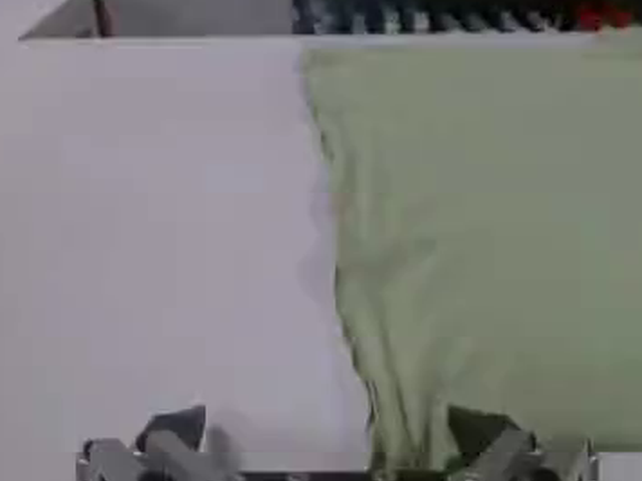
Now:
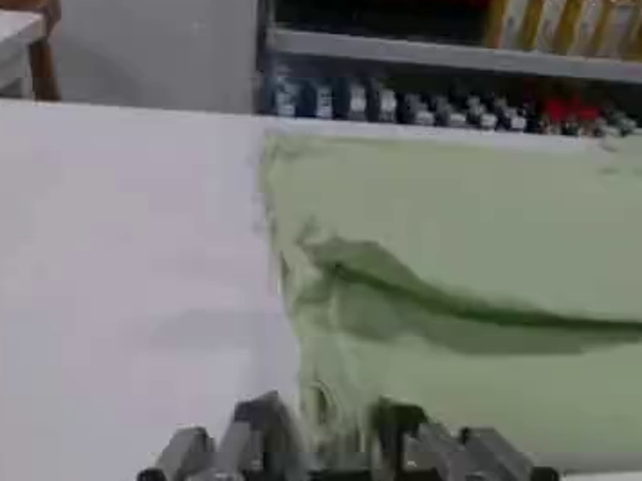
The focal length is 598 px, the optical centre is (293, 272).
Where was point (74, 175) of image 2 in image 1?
[162, 89]
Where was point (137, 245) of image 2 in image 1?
[218, 132]
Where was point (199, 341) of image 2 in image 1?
[270, 185]
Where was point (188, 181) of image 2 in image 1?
[249, 88]
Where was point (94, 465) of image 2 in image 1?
[213, 248]
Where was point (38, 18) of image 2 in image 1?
out of view
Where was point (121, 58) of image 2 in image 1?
[165, 3]
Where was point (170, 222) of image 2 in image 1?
[239, 116]
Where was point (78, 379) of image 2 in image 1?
[193, 207]
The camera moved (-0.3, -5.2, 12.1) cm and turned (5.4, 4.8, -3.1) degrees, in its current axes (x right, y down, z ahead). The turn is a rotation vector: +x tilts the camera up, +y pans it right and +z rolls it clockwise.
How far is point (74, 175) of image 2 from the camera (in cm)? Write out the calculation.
Match in image 1: (162, 89)
Lens distortion: small
Corrected for the turn = (162, 89) rotated by (-5.4, -4.8, 3.1) degrees = (121, 138)
Disparity in x = 121 - 74 = 47 px
Pixels from centre = 121 - 293 = -172 px
Depth = (focal length * move right - pixels from centre * move ahead) / disparity = (598 * (-0.3) - (-172) * 12.1) / 47 = (-179.4 - (-2081.2)) / 47 = 1901.8 / 47 = 40.5 cm
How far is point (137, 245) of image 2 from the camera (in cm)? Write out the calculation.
Match in image 1: (218, 132)
Lens distortion: small
Corrected for the turn = (218, 132) rotated by (-5.4, -4.8, 3.1) degrees = (174, 184)
Disparity in y = 184 - 245 = -61 px
Pixels from centre = 184 - 272 = -88 px
Depth = (focal length * move down - pixels from centre * move ahead) / disparity = (598 * (-5.2) - (-88) * 12.1) / (-61) = (-3109.6 - (-1064.8)) / (-61) = -2044.8 / (-61) = 33.5 cm
